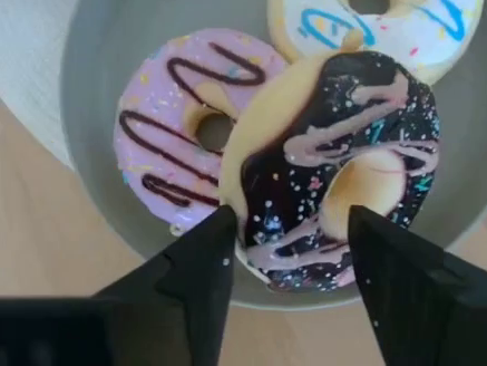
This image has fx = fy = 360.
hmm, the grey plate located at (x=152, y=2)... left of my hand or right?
Left.

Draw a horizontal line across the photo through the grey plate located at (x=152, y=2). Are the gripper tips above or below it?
Below.

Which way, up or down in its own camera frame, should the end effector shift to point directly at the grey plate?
Up.

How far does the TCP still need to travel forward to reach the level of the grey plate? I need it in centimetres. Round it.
10 cm.

